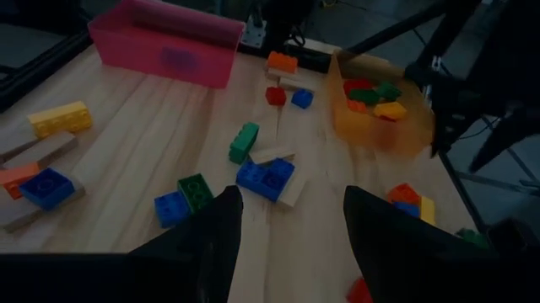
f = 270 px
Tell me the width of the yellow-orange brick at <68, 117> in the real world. roughly 31mm
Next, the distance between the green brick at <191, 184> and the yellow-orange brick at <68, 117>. roughly 195mm
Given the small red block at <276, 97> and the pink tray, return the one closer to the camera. the small red block
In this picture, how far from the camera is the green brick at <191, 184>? roughly 340mm
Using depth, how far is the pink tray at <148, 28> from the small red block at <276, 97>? roughly 350mm
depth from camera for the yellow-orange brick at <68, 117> roughly 362mm
